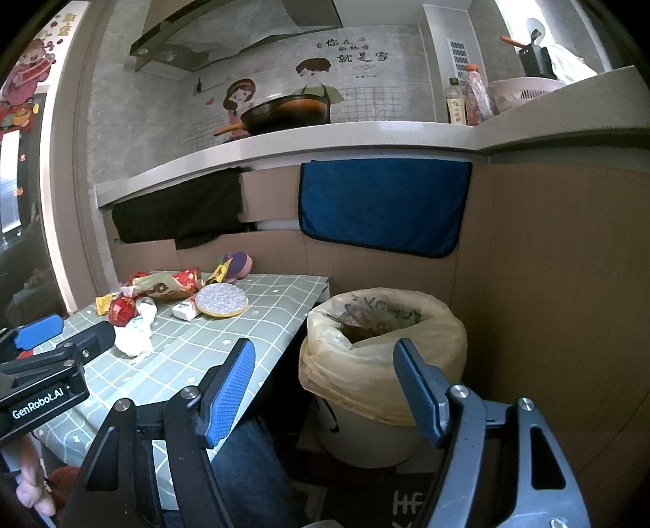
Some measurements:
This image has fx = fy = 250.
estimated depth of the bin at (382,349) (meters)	0.281
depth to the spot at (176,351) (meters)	0.342
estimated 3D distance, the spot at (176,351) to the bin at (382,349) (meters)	0.315
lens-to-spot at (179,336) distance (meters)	0.371
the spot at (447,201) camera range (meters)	0.478
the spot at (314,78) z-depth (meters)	0.899
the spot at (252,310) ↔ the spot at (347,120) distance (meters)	0.931
